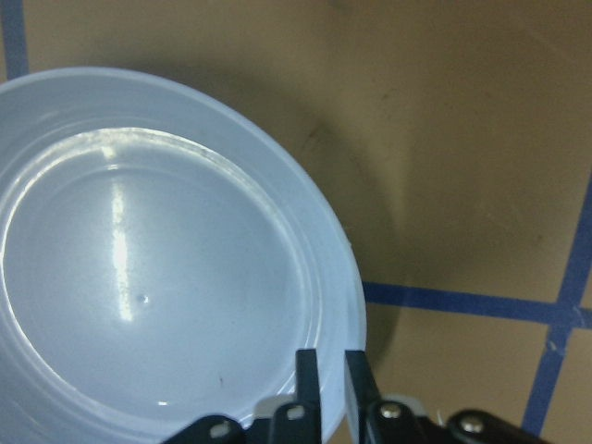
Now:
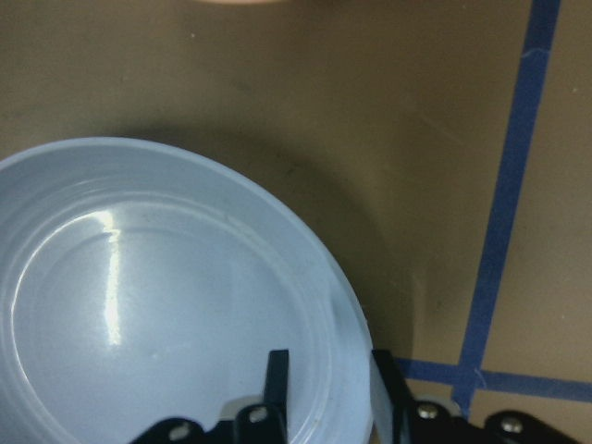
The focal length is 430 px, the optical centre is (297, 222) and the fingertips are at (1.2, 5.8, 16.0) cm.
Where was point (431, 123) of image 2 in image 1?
[545, 38]
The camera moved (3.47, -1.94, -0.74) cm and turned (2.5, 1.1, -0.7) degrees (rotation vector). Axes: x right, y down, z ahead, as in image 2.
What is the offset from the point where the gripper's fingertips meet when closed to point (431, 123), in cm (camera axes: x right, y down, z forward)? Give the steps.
Match in image 1: (545, 38)
Lens distortion: small
With the camera's turn undone = (545, 38) rotated by (-2.5, -1.1, 0.7) degrees = (532, 65)
Disparity in x = 532 - 431 = 101 px
Pixels from centre = 532 - 297 = 235 px
Depth = (focal length × move right - pixels from centre × move ahead) / disparity = (430 × 3.47 - 235 × (-0.74)) / 101 = (1492.1 - (-173.9)) / 101 = 1666 / 101 = 16.5 cm
Right of the camera = (x - centre x) × depth / focal length = (431 - 297) × 16.5 / 430 = 5.1 cm
Down from the camera = (y - centre y) × depth / focal length = (123 - 222) × 16.5 / 430 = -3.8 cm
Offset = (right, down, depth) - fingertips = (5.1, -3.8, 16.5) - (1.2, 5.8, 16.0) = (3.9, -9.6, 0.5) cm
Would closing now pinch that exact spot? no
